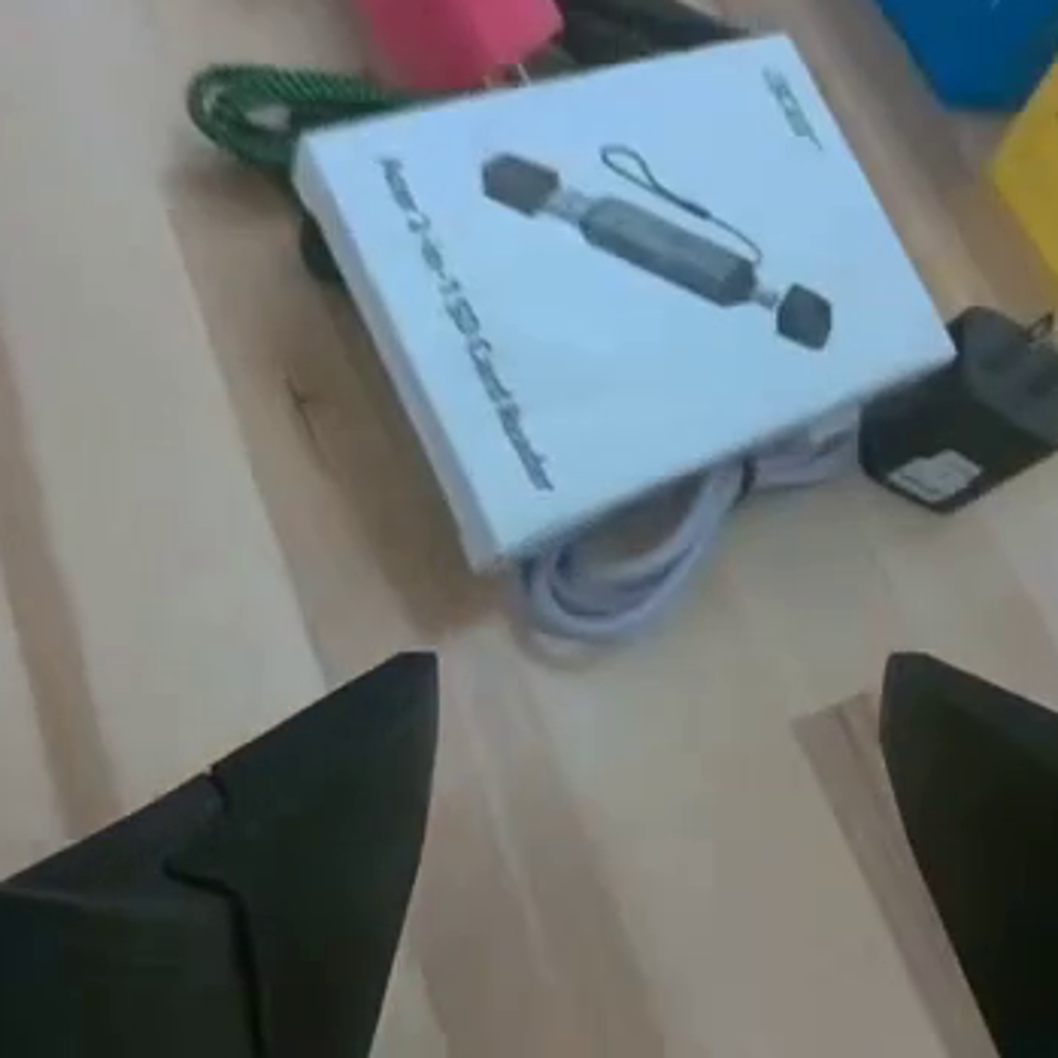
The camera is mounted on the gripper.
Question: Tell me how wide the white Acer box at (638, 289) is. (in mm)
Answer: 83 mm

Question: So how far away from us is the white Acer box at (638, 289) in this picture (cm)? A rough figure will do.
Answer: 19 cm

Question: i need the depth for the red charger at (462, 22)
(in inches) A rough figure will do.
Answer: 8 in

